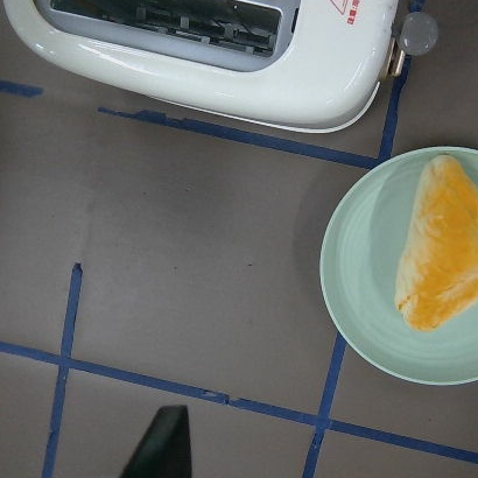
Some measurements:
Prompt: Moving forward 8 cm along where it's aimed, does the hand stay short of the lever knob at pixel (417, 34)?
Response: Yes.

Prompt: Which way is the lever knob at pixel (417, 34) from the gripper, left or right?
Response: Right.

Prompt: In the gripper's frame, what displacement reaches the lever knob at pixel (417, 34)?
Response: Right by 4.9 cm, up by 15.0 cm, forward by 16.2 cm.

